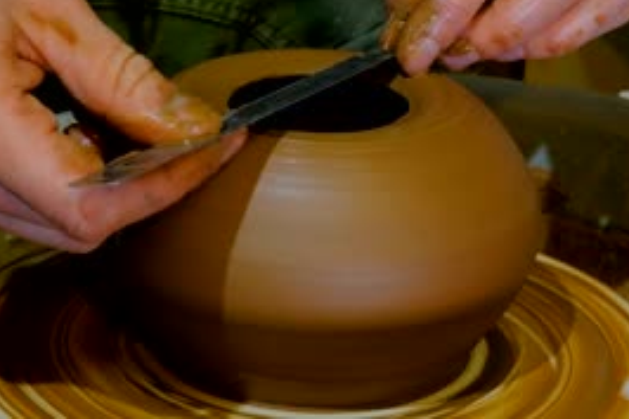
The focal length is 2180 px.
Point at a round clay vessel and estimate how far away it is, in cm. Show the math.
Location: (334, 245)
Edges: (126, 320), (523, 169)
Span in pixels = sqrt((523 - 126)^2 + (320 - 169)^2) = 425 px
Actual span ≈ 16.5 cm
Depth = focal length * actual span / span in pixels = 2180 * 16.5 / 425 = 84.6 cm
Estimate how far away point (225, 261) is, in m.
0.835
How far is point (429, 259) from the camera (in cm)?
83.9
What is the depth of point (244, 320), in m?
0.839
